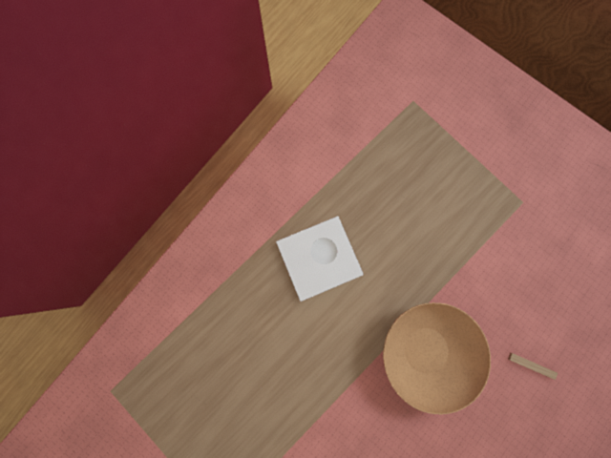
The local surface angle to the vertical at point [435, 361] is 90 deg.
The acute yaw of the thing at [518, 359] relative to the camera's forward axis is 70 deg.
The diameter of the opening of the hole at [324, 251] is 1.4 inches.
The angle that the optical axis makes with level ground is 82 deg.
